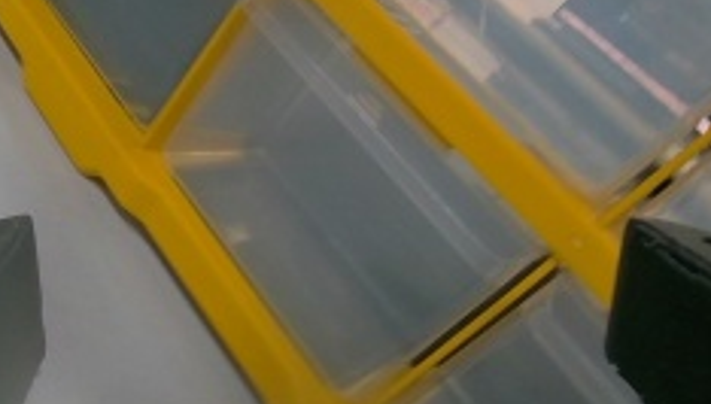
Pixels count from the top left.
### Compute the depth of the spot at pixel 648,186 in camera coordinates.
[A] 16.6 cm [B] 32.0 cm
A

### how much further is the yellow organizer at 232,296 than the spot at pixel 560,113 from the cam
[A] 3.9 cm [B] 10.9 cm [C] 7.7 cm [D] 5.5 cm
A

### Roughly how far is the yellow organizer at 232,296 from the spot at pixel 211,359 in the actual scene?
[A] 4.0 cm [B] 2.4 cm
B

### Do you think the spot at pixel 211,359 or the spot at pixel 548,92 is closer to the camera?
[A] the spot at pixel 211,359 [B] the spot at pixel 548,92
B

